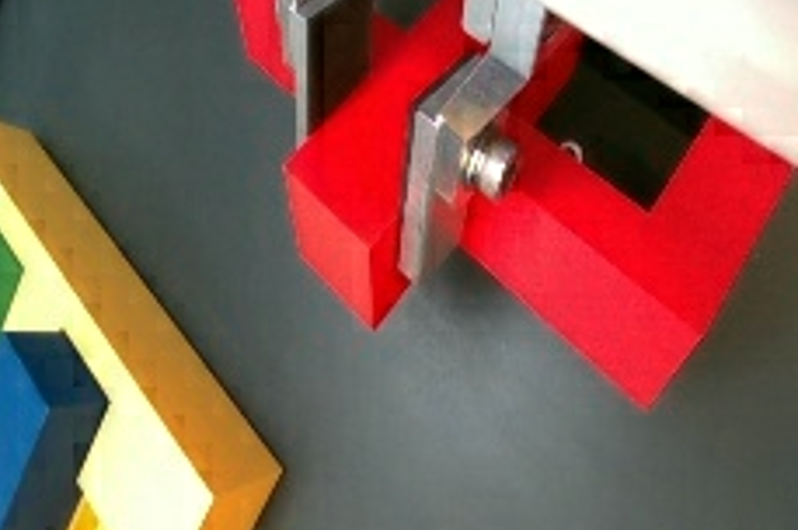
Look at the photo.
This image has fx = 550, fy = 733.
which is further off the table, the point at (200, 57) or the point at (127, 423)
the point at (127, 423)
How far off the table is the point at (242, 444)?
0.018 m
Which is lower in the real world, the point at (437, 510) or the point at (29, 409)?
the point at (437, 510)
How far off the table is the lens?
0.220 m
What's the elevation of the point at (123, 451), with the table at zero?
0.053 m
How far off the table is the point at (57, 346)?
0.061 m
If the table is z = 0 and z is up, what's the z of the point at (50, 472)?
0.067 m
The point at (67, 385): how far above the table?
0.067 m
